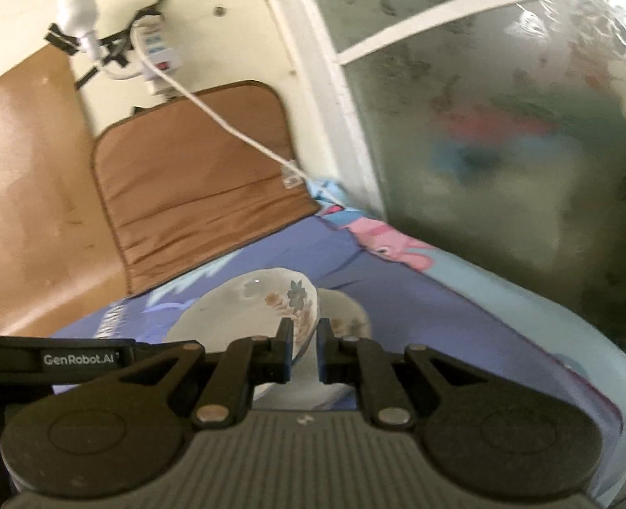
| estimated depth of point (138, 233) | 486 millimetres. |
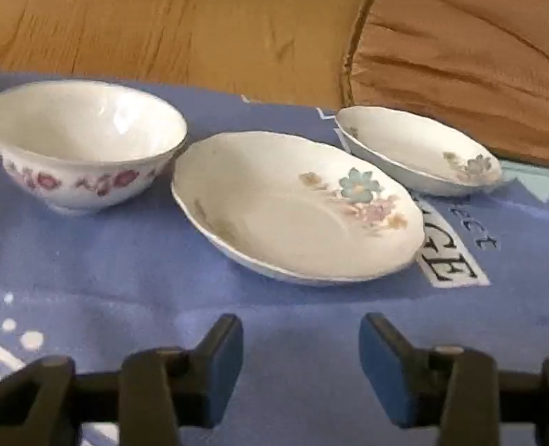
| estimated depth of point (40, 234) | 194 millimetres. |
